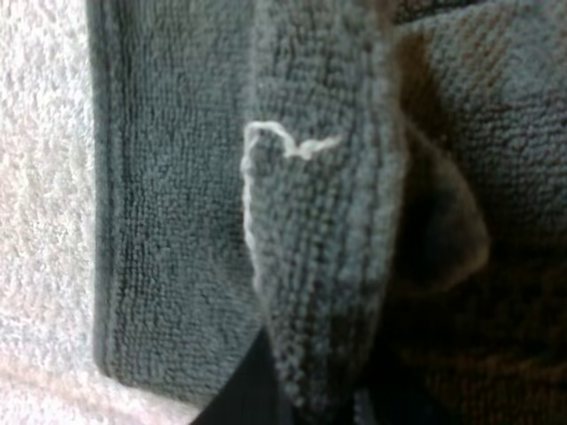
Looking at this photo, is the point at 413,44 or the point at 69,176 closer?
the point at 413,44

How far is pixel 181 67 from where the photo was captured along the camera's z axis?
0.466 ft

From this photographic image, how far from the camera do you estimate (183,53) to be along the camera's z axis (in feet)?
0.46

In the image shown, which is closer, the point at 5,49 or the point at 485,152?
the point at 485,152

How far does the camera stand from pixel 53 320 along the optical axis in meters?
0.19

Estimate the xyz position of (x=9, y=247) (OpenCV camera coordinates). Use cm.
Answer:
(-10.0, 0.9, 19.3)

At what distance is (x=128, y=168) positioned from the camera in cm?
15.3

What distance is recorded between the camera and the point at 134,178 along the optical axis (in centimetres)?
15.3

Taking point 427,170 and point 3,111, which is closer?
point 427,170

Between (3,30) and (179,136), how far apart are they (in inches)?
3.00

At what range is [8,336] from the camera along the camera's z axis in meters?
0.20

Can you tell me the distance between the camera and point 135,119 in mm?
149

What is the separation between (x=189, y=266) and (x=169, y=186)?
0.91 inches

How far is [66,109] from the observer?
16.6cm

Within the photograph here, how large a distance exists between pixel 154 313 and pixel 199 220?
0.04m

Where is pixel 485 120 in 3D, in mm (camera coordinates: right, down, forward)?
(40, -21, 111)

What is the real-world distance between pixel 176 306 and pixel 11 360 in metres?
0.09

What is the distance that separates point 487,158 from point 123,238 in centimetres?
10.2

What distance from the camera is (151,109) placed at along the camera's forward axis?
147 millimetres

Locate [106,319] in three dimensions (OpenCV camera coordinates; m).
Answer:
(-0.056, 0.030, 0.166)
